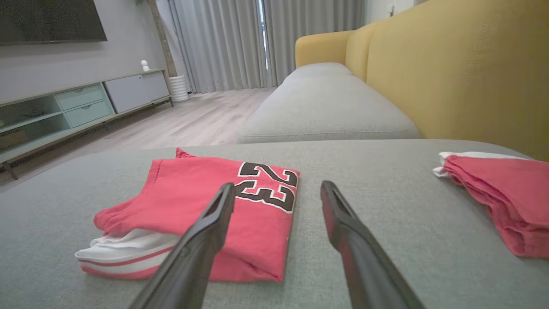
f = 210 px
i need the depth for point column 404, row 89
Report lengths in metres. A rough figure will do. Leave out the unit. 0.75
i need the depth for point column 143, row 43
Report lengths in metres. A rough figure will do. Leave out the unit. 2.79
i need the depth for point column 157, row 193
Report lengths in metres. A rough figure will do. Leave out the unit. 0.26
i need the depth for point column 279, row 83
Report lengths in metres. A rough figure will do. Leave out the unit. 3.52
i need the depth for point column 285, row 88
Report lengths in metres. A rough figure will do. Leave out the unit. 1.13
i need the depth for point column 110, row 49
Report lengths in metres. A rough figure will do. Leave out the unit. 2.32
